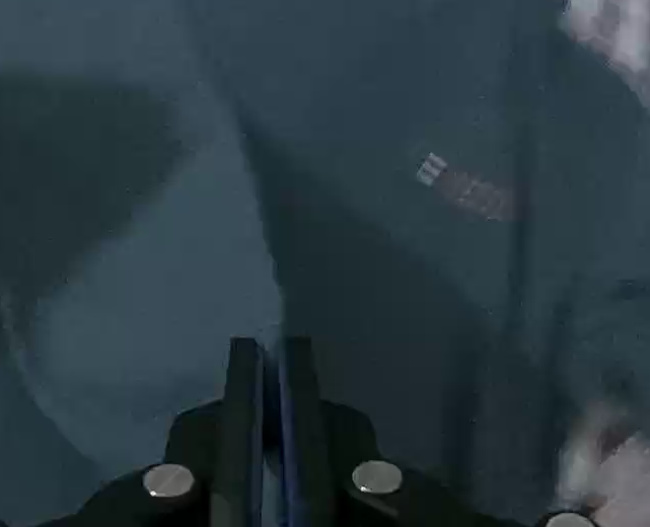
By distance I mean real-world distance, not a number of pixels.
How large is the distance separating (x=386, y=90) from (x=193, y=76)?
0.116 meters

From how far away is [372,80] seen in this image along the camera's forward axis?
0.366 metres

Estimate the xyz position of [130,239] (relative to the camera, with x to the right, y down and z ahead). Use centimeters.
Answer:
(-9.9, -1.1, 30.7)

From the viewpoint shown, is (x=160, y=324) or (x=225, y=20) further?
(x=225, y=20)

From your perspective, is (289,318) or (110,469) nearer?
(110,469)

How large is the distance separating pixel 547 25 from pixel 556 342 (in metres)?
0.245

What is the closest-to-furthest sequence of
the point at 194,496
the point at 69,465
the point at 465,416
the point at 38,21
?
the point at 194,496 → the point at 69,465 → the point at 465,416 → the point at 38,21

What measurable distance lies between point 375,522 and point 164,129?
29.7cm

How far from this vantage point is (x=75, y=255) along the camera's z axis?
29.7cm

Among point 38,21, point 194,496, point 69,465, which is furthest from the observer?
point 38,21

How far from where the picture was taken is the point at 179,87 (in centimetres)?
34.4

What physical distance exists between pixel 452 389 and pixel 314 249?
0.101 meters

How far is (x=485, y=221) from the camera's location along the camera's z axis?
0.347 m

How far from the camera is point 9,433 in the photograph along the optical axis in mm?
254

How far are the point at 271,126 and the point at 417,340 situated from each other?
0.140 m

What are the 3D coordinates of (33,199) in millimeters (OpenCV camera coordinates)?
(-154, -32, 305)

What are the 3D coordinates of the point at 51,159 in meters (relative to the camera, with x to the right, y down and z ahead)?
(-0.151, -0.055, 0.317)

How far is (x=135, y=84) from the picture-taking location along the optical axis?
1.130 ft

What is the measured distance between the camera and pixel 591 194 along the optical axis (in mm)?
366

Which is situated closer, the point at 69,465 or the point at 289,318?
the point at 69,465

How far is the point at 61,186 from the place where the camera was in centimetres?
31.1

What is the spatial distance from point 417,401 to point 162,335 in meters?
0.127

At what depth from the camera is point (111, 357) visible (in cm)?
28.0
